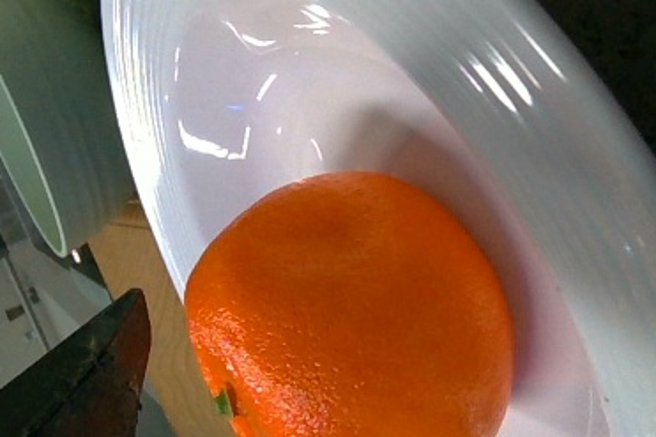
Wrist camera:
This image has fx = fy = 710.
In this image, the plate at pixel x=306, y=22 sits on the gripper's left.
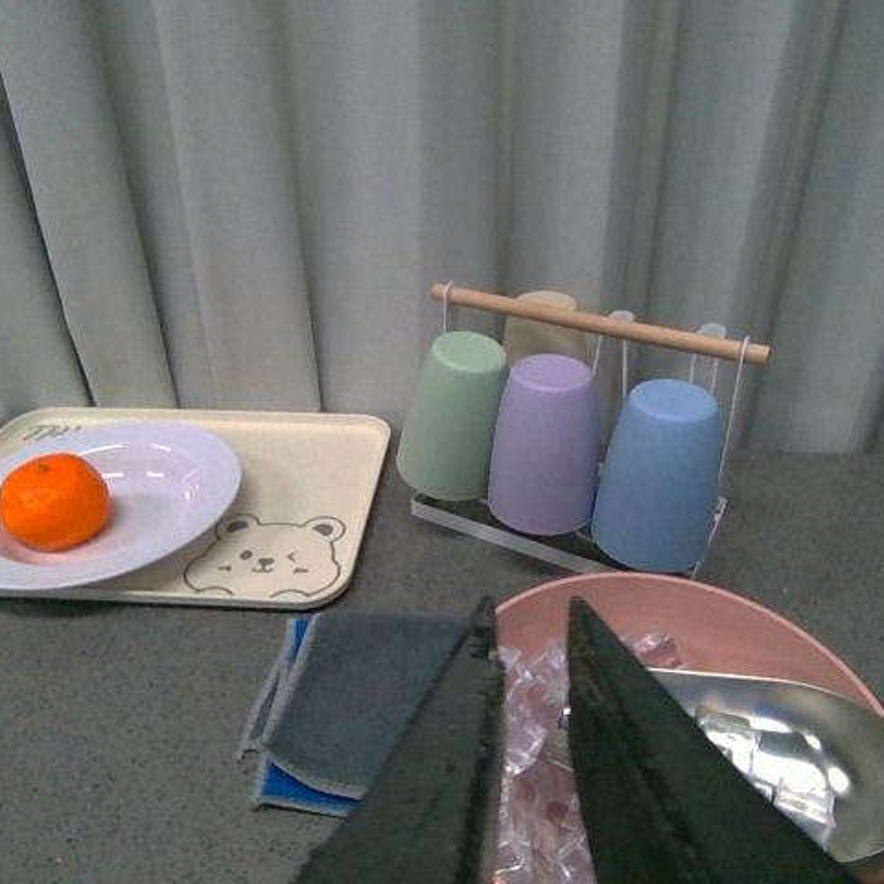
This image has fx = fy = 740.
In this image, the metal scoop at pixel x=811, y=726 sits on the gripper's right.
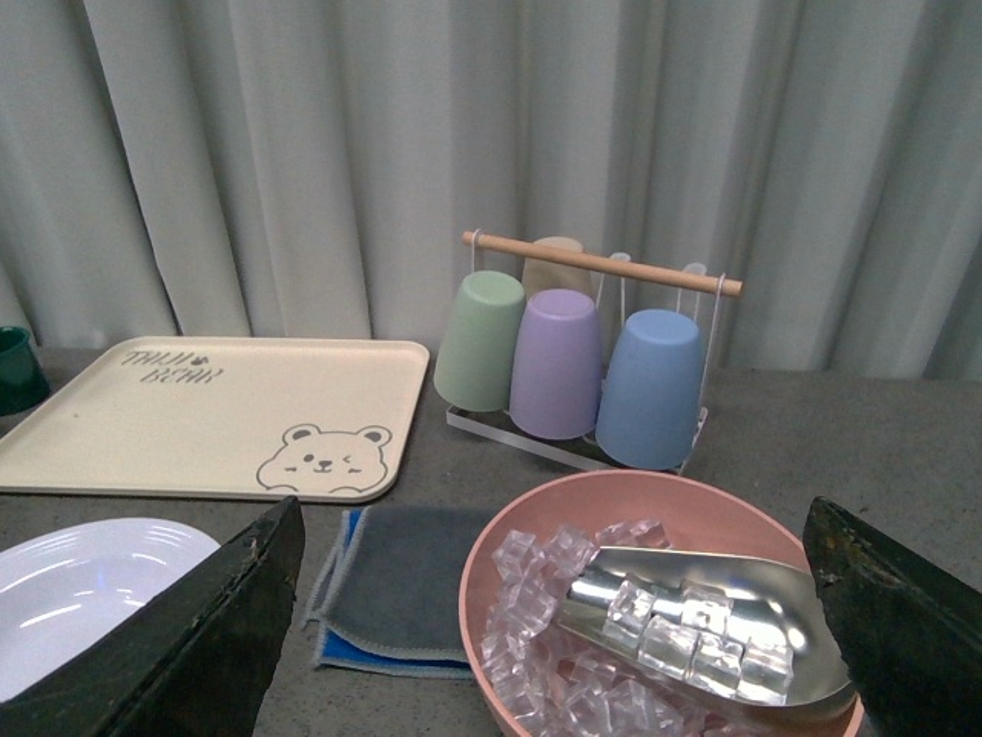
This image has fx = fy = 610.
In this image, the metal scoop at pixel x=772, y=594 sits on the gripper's right.
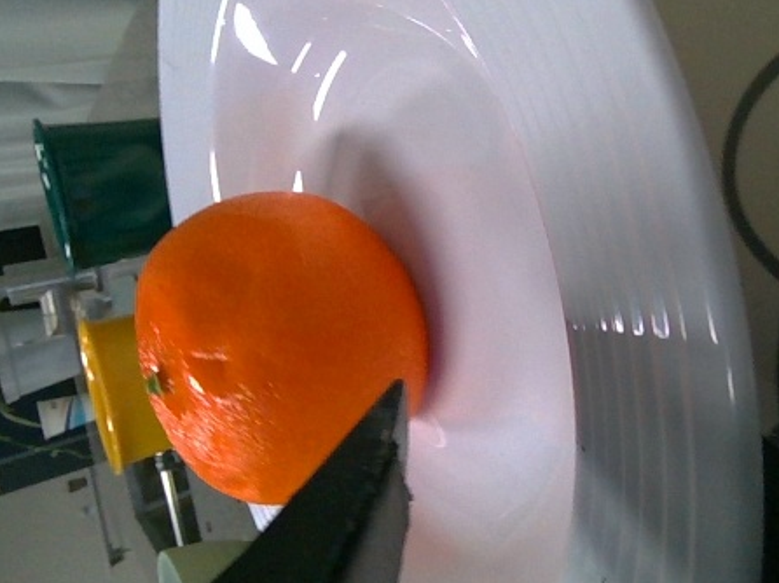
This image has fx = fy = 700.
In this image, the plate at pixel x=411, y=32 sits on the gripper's left.
